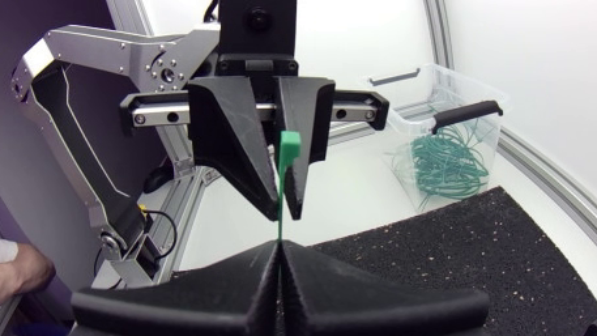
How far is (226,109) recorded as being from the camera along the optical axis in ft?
0.409

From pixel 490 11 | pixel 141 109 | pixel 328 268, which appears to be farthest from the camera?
pixel 490 11

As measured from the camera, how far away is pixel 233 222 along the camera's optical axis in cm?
57.6

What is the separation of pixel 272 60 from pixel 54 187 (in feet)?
5.489

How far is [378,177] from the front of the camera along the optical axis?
1.905 feet

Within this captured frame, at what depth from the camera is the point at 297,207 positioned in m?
0.106

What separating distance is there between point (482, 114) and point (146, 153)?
2433 mm

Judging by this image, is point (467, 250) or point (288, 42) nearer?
point (288, 42)

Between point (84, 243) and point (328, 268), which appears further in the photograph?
point (84, 243)

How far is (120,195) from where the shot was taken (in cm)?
41.2

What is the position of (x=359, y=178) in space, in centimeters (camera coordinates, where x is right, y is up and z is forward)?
(12.5, -2.1, 59.5)

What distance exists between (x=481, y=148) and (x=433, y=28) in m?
0.403

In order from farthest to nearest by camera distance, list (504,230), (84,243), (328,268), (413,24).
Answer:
(84,243) → (413,24) → (504,230) → (328,268)

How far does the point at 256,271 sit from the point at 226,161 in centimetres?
8.8

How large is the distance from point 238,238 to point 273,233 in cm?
6.8

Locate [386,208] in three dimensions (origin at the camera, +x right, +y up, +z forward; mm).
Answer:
(151, -70, 495)

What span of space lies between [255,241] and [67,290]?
1382 mm

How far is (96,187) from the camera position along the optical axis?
0.372 meters

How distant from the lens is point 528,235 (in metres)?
0.322

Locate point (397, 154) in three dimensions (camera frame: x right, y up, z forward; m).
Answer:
(0.173, 0.023, 0.498)

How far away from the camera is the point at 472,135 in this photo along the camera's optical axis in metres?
0.400

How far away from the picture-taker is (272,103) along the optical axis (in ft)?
0.551

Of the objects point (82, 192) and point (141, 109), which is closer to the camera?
point (141, 109)
